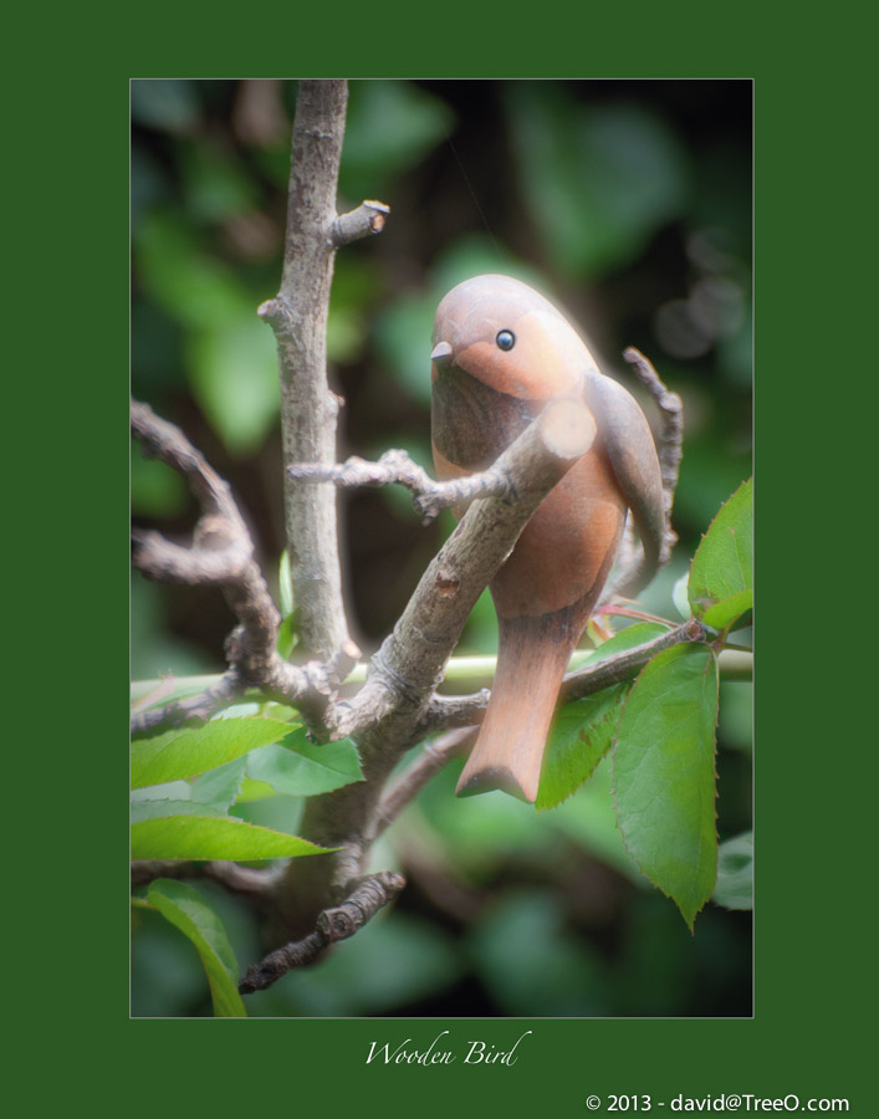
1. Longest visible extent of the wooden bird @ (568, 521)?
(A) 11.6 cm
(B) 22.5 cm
(A) 11.6 cm
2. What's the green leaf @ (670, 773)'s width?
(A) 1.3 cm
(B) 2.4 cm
(B) 2.4 cm
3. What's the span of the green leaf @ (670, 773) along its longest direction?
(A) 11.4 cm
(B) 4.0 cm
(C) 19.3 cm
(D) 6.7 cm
(D) 6.7 cm
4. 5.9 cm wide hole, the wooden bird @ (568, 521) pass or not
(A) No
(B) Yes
(B) Yes
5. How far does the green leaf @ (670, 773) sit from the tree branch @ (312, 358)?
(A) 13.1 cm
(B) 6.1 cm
(A) 13.1 cm
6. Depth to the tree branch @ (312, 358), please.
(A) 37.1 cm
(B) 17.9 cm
(A) 37.1 cm
